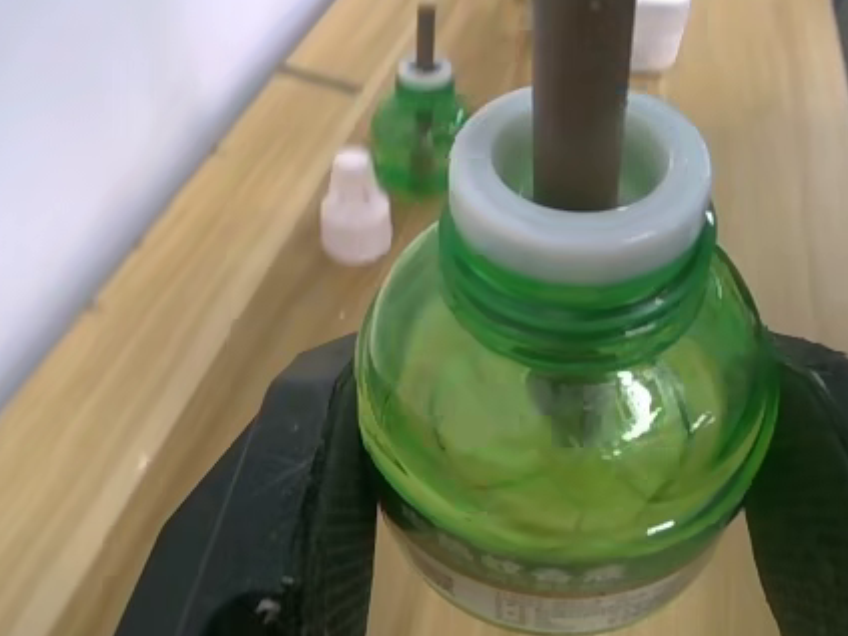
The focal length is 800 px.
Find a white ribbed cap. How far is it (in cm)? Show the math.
Location: (355, 205)
Opposite edges: (356, 147), (356, 265)
Size in the image = 265 − 147 = 118 px
Physical size ≈ 4.5 cm
Depth = focal length × physical size / size in the image = 800 × 4.5 / 118 = 30.5 cm
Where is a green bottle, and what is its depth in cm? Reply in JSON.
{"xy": [564, 368], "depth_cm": 6.8}
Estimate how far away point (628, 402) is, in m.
0.069
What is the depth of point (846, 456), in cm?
6.6
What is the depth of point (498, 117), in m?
0.071
